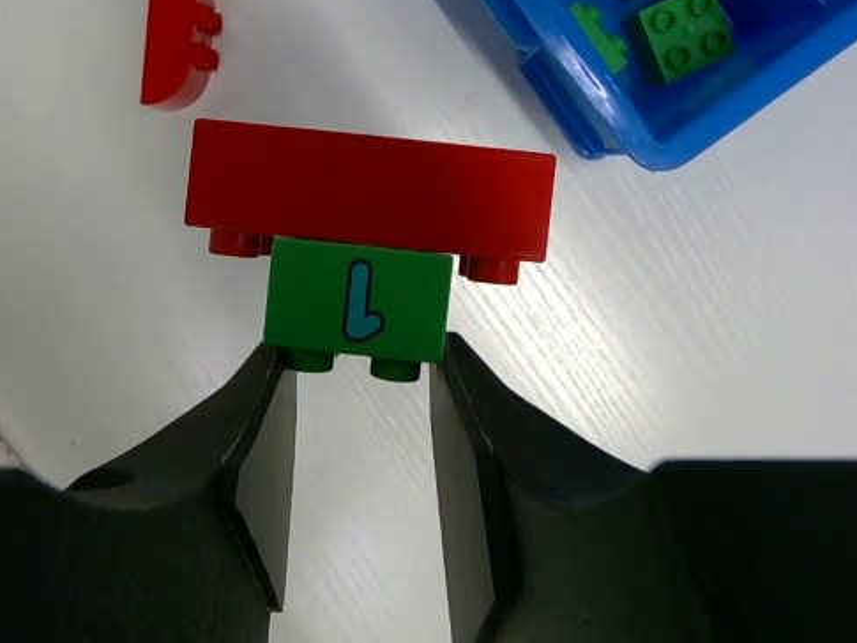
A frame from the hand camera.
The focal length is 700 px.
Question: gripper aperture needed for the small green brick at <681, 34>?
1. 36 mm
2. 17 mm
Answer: 1.

